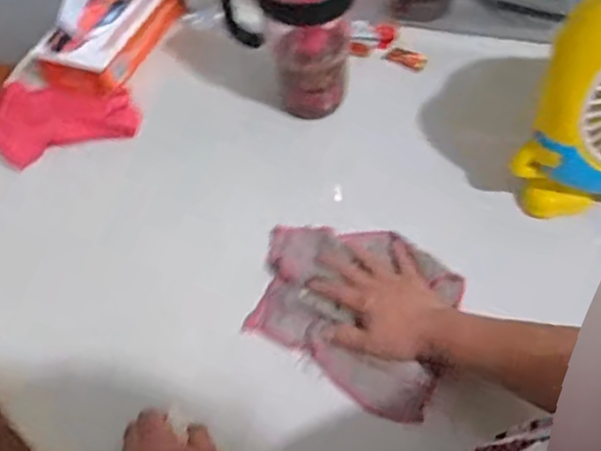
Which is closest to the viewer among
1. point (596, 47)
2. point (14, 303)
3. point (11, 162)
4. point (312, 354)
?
point (596, 47)

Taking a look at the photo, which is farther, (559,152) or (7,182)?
(7,182)

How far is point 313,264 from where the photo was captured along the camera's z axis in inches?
26.94

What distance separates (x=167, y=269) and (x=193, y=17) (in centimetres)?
37.3

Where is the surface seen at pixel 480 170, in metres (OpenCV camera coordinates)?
(0.206, -0.063, 0.752)

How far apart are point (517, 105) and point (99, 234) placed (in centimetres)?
52.1

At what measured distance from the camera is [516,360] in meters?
0.552

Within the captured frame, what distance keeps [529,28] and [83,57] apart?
22.89 inches

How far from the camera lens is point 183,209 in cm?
82.5

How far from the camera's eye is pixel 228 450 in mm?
591

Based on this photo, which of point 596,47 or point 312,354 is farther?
point 312,354

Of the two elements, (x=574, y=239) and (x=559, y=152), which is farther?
(x=574, y=239)

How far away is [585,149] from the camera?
0.643 meters

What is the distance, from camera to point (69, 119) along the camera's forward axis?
83.7 cm

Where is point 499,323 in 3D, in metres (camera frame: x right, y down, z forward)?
(0.175, 0.087, 0.579)

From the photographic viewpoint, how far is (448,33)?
0.890 meters

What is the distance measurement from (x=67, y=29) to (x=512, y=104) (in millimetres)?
563

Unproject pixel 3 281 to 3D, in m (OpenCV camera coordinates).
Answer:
(-0.335, 0.063, 0.755)

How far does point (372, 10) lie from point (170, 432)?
2.036 ft

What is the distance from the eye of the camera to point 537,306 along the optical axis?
766mm

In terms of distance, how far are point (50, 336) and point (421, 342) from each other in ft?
1.341

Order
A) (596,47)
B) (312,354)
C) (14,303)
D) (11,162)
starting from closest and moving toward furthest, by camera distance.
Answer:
(596,47) < (312,354) < (14,303) < (11,162)

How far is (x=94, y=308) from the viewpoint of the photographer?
76.7 cm
